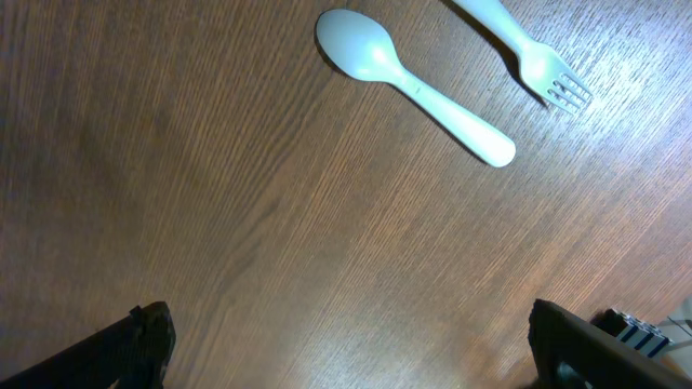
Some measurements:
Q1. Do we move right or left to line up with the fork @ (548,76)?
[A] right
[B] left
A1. [A]

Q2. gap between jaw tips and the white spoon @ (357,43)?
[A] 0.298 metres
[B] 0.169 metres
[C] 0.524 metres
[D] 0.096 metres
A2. [B]

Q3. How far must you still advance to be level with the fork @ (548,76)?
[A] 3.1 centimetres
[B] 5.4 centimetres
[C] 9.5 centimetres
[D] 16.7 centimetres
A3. [D]

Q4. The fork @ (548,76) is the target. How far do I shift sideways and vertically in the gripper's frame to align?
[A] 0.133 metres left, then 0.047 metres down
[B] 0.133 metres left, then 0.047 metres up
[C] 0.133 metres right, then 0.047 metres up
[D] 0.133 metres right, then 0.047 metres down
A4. [C]

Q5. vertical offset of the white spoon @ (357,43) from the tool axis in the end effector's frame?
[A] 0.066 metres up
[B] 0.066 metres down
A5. [A]

